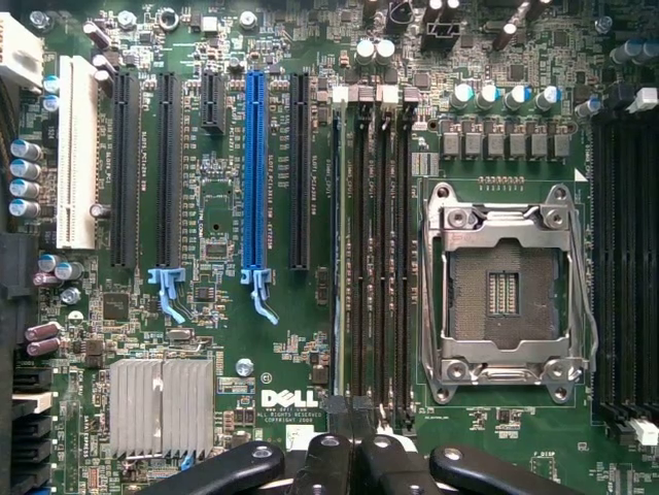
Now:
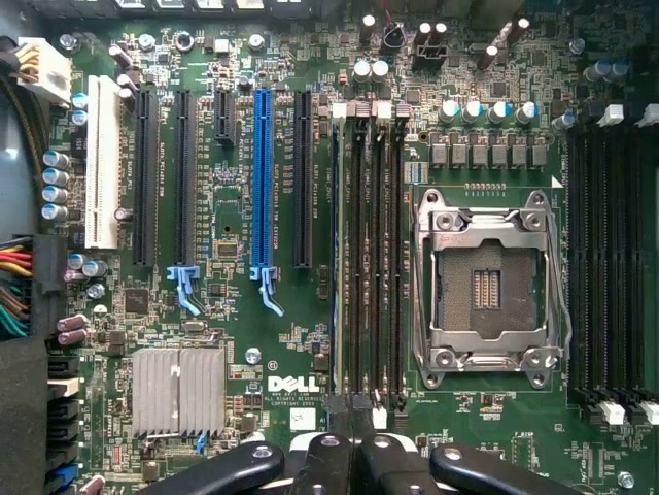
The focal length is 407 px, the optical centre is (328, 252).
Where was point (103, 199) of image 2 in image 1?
[77, 194]
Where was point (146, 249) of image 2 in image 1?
[125, 249]
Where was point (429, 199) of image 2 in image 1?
[440, 194]
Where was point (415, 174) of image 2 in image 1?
[424, 166]
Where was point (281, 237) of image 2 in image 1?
[276, 236]
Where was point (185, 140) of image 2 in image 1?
[169, 128]
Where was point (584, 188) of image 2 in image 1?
[611, 181]
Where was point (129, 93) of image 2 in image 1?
[106, 76]
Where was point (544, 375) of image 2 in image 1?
[566, 389]
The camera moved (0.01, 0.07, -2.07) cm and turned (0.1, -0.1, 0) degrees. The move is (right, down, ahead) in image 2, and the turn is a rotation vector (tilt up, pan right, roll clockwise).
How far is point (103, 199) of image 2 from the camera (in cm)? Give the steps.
Match in image 1: (77, 194)
Lens distortion: small
With the camera's turn undone = (77, 194) rotated by (-0.1, 0.1, 0) degrees = (78, 195)
Parallax in x = 78 − 103 = -25 px
Pixels from centre = 78 − 328 = -250 px
Depth = (focal length × move right − pixels from centre × move ahead) ÷ parallax = (407 × 0.01 − (-250) × (-2.07)) ÷ (-25) = (4.07 − 517.5) ÷ (-25) = -513.43 ÷ (-25) = 20.5 cm
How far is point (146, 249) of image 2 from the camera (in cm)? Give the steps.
Match in image 1: (125, 249)
Lens distortion: small
With the camera's turn undone = (125, 249) rotated by (-0.1, 0.1, 0) degrees = (126, 250)
Parallax in x = 126 − 146 = -20 px
Pixels from centre = 126 − 328 = -202 px
Depth = (focal length × move right − pixels from centre × move ahead) ÷ parallax = (407 × 0.01 − (-202) × (-2.07)) ÷ (-20) = (4.07 − 418.14) ÷ (-20) = -414.07 ÷ (-20) = 20.7 cm
